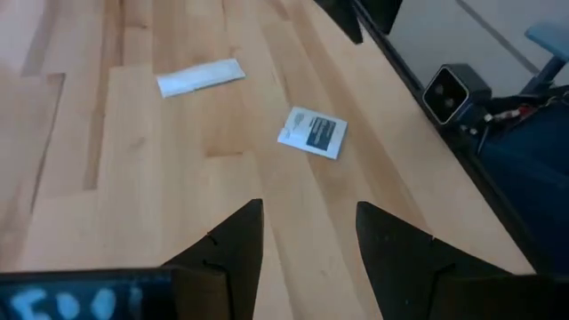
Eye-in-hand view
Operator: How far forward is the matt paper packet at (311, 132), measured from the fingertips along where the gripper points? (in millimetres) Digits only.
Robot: 173
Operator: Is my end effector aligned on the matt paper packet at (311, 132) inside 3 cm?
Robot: yes
